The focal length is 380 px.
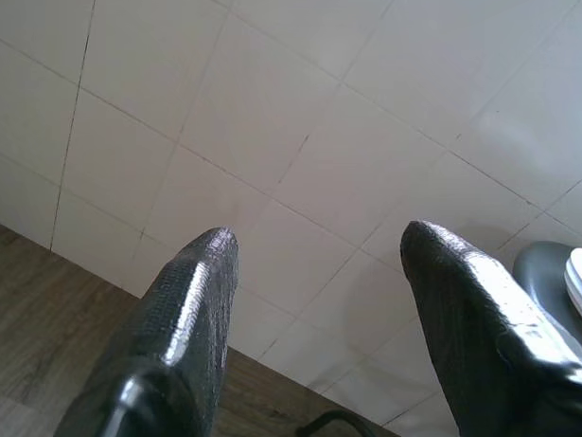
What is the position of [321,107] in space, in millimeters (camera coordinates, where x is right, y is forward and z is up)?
(47, 590, 172)

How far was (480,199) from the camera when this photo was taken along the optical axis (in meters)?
0.621

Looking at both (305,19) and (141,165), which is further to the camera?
(141,165)

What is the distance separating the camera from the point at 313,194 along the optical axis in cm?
68.2

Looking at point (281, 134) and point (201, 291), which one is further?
point (281, 134)

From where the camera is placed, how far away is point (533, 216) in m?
0.621

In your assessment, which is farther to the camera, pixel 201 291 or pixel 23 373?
pixel 23 373

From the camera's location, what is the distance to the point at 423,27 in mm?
503

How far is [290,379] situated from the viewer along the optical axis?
984 millimetres

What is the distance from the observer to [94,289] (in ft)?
2.950

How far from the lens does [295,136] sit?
2.053ft

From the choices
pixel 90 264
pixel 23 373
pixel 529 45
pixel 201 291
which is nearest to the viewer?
pixel 201 291

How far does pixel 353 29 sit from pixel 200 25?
225 millimetres

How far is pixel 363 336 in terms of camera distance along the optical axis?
2.808 feet

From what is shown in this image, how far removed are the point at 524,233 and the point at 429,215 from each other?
15.8 cm

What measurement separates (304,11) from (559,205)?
0.490 metres

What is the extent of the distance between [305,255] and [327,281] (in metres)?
0.077

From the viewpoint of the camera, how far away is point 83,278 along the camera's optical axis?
90.7cm

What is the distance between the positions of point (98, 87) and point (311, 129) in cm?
37.7

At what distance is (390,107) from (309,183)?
185mm

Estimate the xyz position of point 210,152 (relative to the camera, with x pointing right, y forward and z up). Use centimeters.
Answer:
(-14.2, 67.8, 11.8)

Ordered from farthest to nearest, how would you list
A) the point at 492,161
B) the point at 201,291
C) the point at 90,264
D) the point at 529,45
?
the point at 90,264 > the point at 492,161 > the point at 529,45 > the point at 201,291

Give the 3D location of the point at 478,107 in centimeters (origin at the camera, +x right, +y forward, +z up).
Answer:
(26.8, 54.5, 15.9)
